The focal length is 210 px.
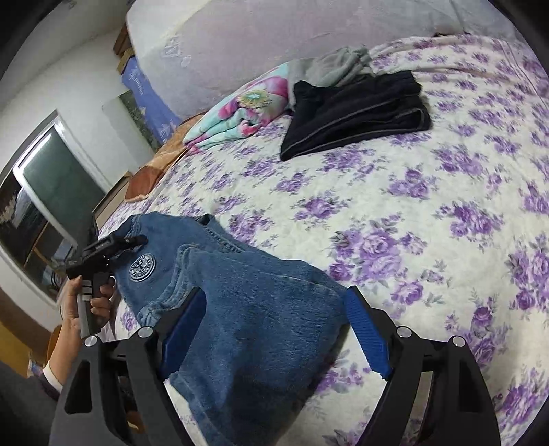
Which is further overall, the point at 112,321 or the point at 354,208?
the point at 112,321

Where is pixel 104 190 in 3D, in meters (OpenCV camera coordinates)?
(-1.406, -0.358, 1.292)

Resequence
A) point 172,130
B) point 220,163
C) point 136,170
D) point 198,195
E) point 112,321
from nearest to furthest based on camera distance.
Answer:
point 112,321, point 198,195, point 220,163, point 172,130, point 136,170

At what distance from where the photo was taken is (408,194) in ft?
0.561

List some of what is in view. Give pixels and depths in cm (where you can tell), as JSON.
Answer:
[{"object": "folded black garment", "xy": [357, 113], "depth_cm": 26.2}, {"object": "folded blue jeans", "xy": [240, 308], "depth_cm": 14.4}, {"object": "bed", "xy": [446, 213], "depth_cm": 13.6}, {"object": "grey headboard", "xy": [274, 41]}]

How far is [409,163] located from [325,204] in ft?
0.368

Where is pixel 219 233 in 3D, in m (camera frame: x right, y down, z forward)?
(-0.069, 0.000, 0.258)

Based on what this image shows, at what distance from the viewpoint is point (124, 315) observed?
0.818 ft

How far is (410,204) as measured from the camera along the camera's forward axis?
0.531 feet

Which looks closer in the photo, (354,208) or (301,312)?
(301,312)

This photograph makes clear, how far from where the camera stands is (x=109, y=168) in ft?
4.193

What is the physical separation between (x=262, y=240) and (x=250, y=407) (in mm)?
168

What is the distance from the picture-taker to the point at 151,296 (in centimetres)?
22.6

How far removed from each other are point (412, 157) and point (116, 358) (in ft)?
0.971

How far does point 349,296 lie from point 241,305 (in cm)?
7.7

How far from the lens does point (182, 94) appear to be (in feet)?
3.016

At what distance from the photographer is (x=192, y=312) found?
93 millimetres

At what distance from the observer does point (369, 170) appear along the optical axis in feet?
0.722
